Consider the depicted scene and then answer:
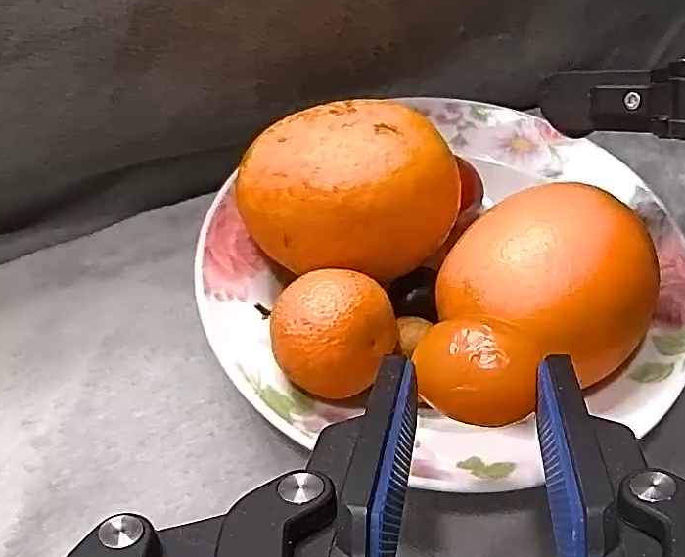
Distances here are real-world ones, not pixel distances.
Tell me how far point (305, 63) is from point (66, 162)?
0.352ft

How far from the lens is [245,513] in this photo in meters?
0.081

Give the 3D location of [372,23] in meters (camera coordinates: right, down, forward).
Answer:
(0.009, -0.106, 0.236)

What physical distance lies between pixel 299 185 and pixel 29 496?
13.7 centimetres

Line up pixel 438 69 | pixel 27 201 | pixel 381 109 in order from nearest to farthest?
pixel 381 109
pixel 27 201
pixel 438 69

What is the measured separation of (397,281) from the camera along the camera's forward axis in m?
0.206

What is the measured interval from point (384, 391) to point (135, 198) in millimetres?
186

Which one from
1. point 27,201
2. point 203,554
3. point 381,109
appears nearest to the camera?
point 203,554

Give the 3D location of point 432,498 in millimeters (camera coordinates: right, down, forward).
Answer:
(25, 68, 175)

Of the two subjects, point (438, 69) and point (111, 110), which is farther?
point (438, 69)

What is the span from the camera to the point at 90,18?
0.599 feet

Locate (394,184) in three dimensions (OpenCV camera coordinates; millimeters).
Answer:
(15, -27, 173)

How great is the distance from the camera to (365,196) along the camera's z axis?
171 millimetres

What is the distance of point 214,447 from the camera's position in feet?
0.614

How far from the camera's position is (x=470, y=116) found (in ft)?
0.847

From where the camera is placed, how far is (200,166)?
0.844 ft

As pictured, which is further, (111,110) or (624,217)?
(111,110)

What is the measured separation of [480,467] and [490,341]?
0.035 meters

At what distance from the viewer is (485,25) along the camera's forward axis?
26.5cm

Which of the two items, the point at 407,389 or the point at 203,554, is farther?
the point at 407,389

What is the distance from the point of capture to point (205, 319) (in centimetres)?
18.3

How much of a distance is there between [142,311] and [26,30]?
110mm

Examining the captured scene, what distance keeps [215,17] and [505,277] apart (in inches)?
5.46
